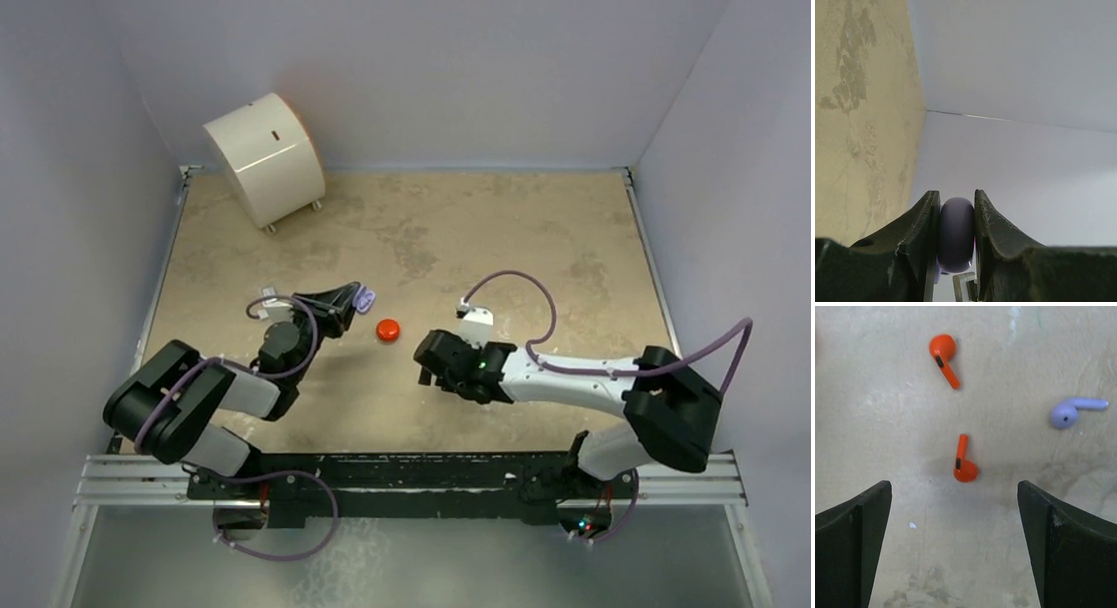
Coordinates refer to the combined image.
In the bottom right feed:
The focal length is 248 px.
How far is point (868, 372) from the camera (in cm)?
16.9
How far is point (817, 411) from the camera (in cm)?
18.4
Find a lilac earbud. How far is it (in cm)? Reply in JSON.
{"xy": [1071, 412], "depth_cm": 14.5}
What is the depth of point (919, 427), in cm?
17.4
